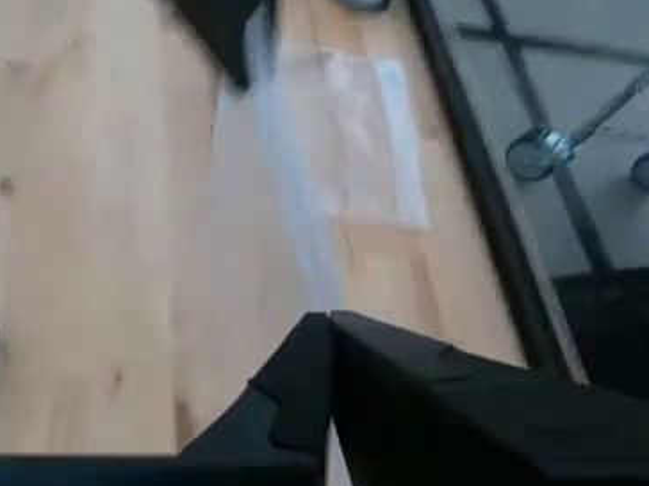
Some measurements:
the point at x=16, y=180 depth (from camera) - 0.33 m
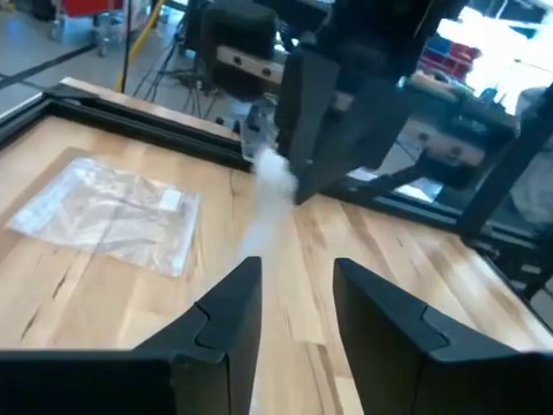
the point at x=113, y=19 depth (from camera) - 3.43 m
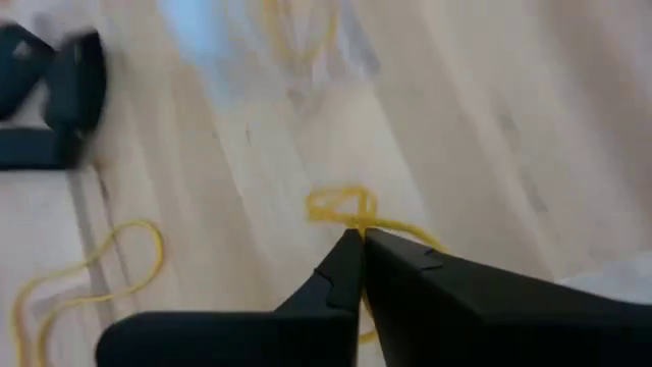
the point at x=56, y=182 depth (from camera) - 0.19 m
